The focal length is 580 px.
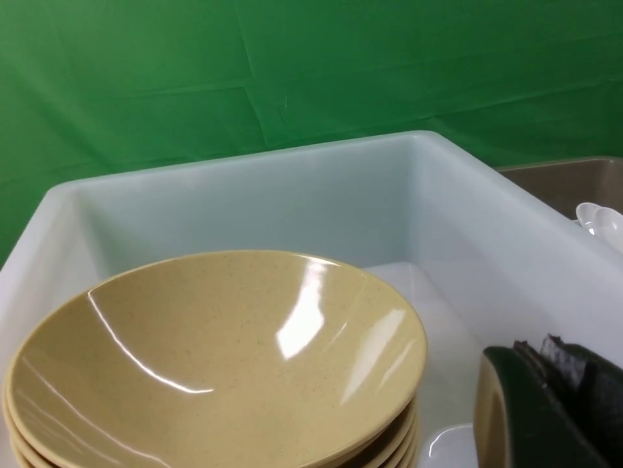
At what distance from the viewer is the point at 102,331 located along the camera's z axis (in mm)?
375

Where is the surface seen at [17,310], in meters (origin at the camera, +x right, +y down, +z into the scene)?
(-0.194, 0.051, 0.389)

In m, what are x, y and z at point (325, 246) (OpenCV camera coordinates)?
(0.016, 0.014, 0.660)

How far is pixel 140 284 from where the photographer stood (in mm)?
406

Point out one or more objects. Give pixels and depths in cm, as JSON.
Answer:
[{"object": "bowls", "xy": [215, 351], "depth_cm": 41.1}]

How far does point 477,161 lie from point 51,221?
384mm

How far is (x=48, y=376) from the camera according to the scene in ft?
1.059

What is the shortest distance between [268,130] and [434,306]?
0.850 ft

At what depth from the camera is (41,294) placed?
1.427ft

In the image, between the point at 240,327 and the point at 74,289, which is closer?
the point at 240,327

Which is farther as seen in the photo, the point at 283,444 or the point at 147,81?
the point at 147,81

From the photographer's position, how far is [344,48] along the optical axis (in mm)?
616

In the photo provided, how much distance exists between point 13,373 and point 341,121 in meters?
0.441

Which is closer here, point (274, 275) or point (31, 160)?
point (274, 275)

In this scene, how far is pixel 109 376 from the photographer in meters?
0.364

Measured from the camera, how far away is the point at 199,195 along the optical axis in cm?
60.9

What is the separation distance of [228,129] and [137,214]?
13.4cm

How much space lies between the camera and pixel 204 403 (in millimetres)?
387
